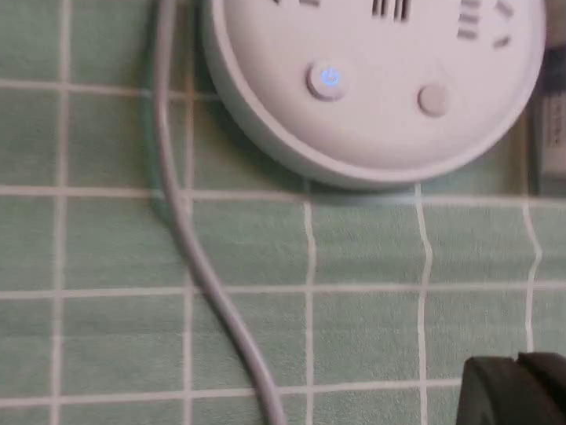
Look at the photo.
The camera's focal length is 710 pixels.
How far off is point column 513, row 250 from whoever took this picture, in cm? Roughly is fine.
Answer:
~31 centimetres
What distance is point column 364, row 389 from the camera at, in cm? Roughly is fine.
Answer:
~29 centimetres
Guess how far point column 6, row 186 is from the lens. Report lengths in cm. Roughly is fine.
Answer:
~26 centimetres
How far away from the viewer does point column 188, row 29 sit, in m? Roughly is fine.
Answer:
~0.28 metres
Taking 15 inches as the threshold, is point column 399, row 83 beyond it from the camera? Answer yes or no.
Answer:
no
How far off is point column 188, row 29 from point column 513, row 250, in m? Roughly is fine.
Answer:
~0.17 metres
